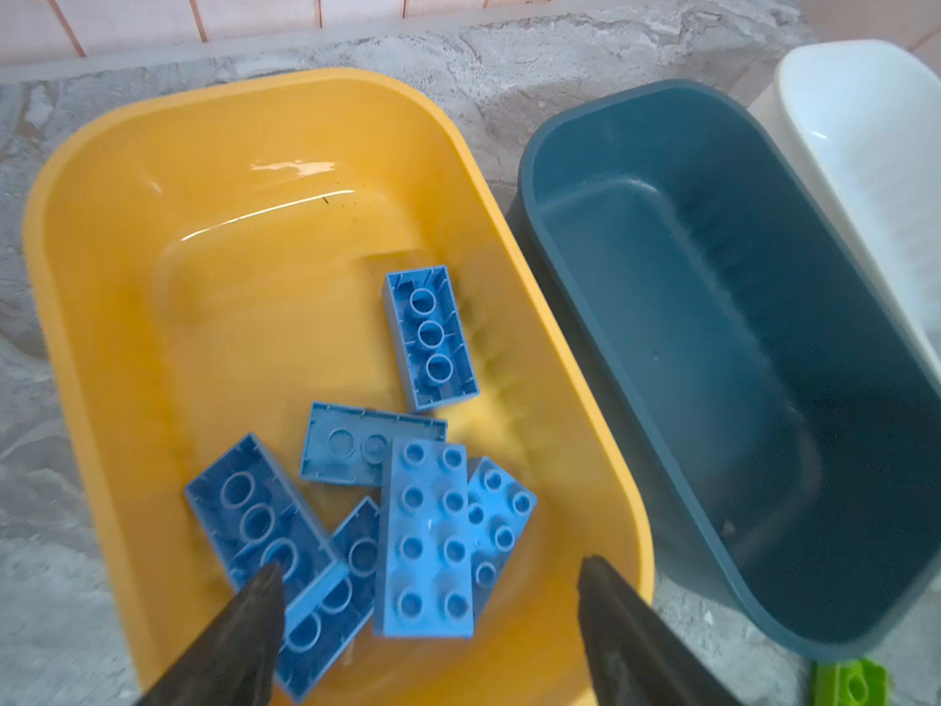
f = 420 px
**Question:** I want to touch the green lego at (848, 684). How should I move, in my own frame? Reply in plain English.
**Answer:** 220 millimetres right, 157 millimetres down and 56 millimetres forward in the hand's frame.

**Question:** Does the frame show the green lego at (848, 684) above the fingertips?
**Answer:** No.

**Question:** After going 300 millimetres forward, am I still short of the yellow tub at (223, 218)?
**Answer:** No

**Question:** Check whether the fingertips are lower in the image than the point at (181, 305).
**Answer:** Yes.

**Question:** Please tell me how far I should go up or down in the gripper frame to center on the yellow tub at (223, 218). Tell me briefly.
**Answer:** Move the gripper 48 millimetres up.

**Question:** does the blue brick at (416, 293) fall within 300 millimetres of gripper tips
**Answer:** Yes

